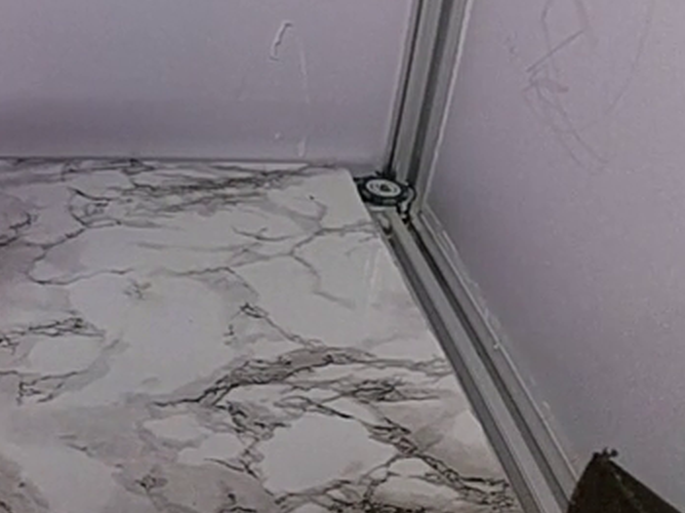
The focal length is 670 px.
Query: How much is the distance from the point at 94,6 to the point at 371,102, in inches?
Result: Approx. 8.7 inches.
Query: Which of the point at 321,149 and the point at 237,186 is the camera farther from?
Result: The point at 321,149.
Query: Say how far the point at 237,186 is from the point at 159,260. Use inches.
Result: Approx. 4.0 inches.
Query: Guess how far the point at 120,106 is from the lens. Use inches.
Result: Approx. 18.4 inches.
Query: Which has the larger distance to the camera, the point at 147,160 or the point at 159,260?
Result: The point at 147,160.
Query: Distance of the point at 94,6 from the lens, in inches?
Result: Approx. 16.5 inches.
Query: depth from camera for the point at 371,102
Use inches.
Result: Approx. 20.3 inches.
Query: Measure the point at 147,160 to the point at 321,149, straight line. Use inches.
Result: Approx. 5.5 inches.
